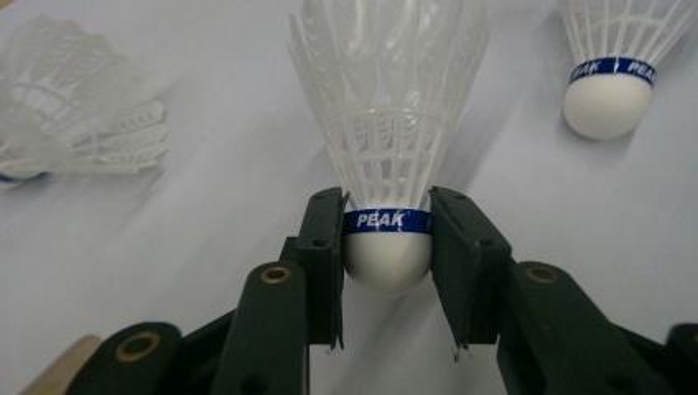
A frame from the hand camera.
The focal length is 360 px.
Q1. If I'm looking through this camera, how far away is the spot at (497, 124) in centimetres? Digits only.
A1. 14.3

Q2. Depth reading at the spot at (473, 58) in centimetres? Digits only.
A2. 8.8

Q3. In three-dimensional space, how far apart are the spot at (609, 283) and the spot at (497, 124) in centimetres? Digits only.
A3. 6.9

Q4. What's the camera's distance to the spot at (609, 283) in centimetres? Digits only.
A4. 10.9

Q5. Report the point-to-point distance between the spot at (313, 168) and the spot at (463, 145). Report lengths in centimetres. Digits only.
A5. 6.0

